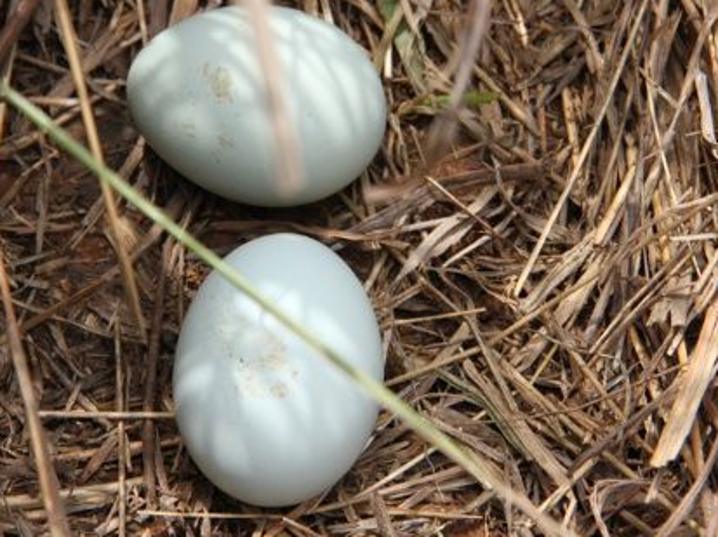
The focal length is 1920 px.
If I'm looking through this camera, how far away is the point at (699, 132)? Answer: Roughly 41.6 cm
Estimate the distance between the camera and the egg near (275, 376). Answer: Roughly 38.1 cm
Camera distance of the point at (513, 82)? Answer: Roughly 43.6 cm
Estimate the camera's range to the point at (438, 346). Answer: Roughly 42.0 cm
